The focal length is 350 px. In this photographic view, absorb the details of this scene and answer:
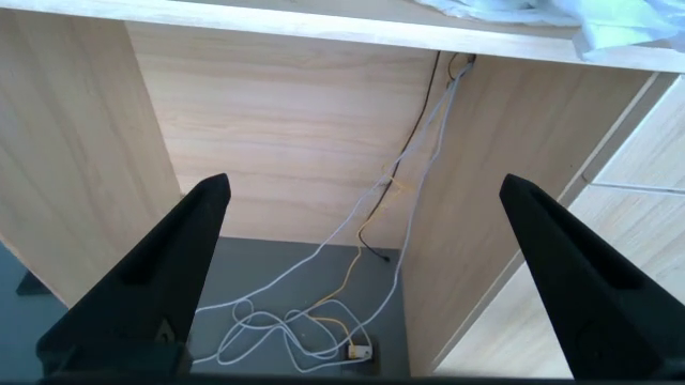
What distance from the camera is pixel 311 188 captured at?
1.083 meters

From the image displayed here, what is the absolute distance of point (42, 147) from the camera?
0.578 m

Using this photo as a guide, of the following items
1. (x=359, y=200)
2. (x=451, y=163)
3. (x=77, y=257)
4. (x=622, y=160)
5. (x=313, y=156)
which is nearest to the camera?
(x=622, y=160)

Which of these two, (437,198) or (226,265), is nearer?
(437,198)

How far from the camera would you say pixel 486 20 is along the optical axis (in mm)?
269

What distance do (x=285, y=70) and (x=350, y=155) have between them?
287mm

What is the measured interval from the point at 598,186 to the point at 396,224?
0.805m

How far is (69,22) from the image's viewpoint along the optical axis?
0.615 meters

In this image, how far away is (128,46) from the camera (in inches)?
30.50

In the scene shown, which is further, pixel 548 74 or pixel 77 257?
pixel 77 257

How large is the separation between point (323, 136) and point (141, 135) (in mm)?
439

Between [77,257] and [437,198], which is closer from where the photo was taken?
[77,257]

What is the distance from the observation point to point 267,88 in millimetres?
851

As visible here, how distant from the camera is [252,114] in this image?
90.4 centimetres

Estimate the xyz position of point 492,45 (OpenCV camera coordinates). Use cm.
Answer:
(11.0, -11.6, 26.5)

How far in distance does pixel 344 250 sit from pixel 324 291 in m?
0.163

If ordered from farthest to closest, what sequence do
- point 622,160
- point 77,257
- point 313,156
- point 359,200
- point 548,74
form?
1. point 359,200
2. point 313,156
3. point 77,257
4. point 548,74
5. point 622,160

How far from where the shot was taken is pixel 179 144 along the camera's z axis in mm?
977

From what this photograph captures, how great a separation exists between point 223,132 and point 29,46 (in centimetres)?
43.5

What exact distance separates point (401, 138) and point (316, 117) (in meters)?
0.228

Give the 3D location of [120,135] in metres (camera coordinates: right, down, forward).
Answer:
(-0.483, -0.146, 0.772)

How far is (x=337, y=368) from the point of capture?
102.4 cm

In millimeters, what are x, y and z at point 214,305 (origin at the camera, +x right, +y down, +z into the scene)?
(-399, 318, 1109)
